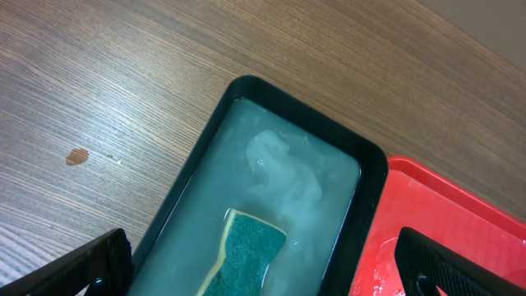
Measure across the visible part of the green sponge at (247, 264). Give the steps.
Physical size ≈ 4.6 cm
Opposite edges: (218, 253), (265, 271)
Size in pixels = √((265 − 218)² + (271 − 253)²) = 50 px
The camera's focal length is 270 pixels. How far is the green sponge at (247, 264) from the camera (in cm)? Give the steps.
Distance from the camera = focal length × physical size / size in pixels = 270 × 4.6 / 50 = 24.8 cm
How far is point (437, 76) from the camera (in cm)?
38.1
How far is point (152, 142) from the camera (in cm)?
26.9
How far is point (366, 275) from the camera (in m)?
0.290
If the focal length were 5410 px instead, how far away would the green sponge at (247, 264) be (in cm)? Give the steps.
Distance from the camera = focal length × physical size / size in pixels = 5410 × 4.6 / 50 = 497.7 cm
